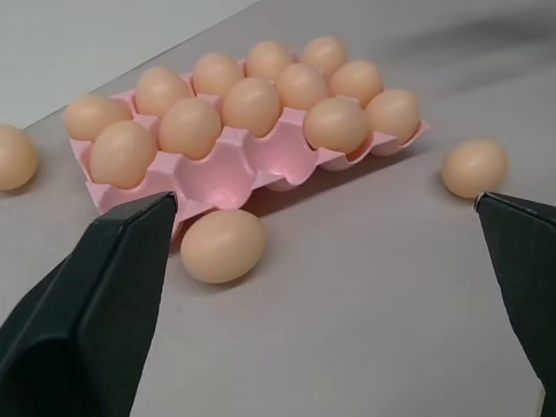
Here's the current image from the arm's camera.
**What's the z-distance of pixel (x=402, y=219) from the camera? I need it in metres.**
That's 0.285 metres.

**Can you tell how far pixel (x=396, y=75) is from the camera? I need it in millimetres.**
Maybe 410 millimetres.

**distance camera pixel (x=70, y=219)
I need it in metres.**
Roughly 0.278 metres from the viewpoint.

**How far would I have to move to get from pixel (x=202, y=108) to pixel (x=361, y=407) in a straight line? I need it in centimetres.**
Around 19.1 centimetres.

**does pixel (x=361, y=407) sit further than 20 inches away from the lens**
Nope.

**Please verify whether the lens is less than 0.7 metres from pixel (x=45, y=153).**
Yep.

